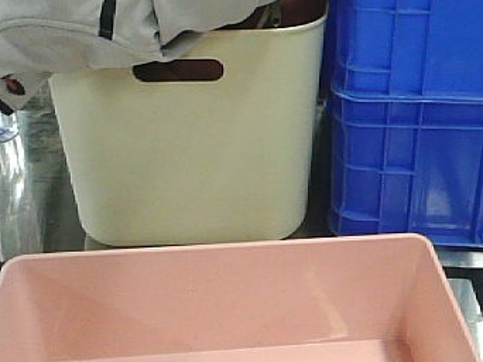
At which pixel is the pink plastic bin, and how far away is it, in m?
(363, 340), 0.574 m
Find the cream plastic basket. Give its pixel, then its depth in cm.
(212, 140), 62.6 cm
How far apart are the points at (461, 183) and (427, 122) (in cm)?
7.6
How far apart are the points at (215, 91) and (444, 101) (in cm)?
20.1
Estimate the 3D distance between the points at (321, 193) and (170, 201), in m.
0.195
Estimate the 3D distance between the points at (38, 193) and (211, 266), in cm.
33.6
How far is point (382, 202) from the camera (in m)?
0.671
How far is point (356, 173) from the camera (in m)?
0.661
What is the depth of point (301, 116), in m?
0.630
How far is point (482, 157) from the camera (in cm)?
64.3
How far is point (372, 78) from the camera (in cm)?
61.5
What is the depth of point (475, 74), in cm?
60.8
